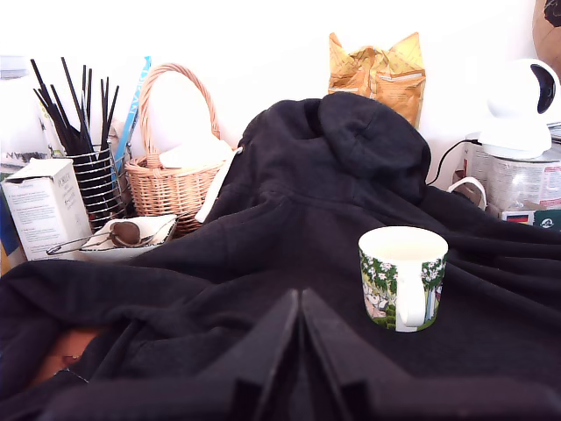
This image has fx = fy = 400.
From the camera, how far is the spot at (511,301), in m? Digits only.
0.403
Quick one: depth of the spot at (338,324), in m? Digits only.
0.104
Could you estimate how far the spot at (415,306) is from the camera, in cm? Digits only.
37.5
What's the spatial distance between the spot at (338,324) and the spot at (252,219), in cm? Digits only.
39.4
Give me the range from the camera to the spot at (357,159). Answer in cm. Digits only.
54.0
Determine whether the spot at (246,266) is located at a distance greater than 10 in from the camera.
Yes.
